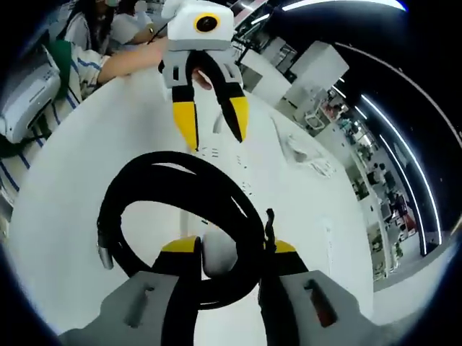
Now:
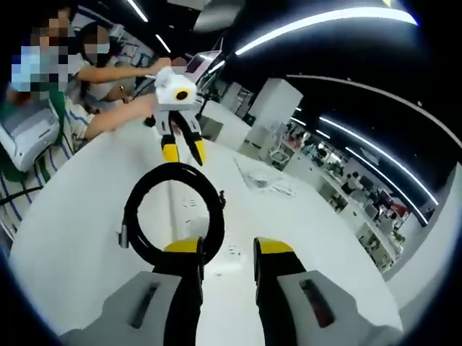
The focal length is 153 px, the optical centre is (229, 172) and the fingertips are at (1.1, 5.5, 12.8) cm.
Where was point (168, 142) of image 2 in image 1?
[182, 98]
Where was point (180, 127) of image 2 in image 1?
[210, 76]
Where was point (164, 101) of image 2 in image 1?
[177, 34]
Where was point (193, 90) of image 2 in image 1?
[226, 18]
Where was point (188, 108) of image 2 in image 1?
[222, 49]
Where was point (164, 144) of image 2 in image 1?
[176, 102]
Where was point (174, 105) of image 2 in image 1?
[195, 41]
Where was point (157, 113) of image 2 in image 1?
[168, 54]
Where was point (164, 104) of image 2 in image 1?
[178, 41]
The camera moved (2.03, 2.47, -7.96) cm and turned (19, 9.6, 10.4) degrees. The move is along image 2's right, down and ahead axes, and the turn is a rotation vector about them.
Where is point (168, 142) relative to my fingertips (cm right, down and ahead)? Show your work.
Same point in image 1: (182, 98)
Lens distortion: too large to triangulate
Depth by eye ≈ 25.2 cm
Right of the camera ≈ -10.8 cm
Down from the camera ≈ -5.4 cm
Offset = (right, down, depth) - fingertips = (-10.8, -5.4, 25.2) - (1.1, 5.5, 12.8) = (-11.9, -10.9, 12.4) cm
Between the fingers? no
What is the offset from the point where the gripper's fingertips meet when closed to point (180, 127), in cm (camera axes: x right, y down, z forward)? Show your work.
Same point in image 1: (210, 76)
Lens distortion: too large to triangulate
Depth by eye ≈ 30.1 cm
Right of the camera ≈ -10.2 cm
Down from the camera ≈ -9.6 cm
Offset = (right, down, depth) - fingertips = (-10.2, -9.6, 30.1) - (1.1, 5.5, 12.8) = (-11.3, -15.1, 17.3) cm
Between the fingers? no
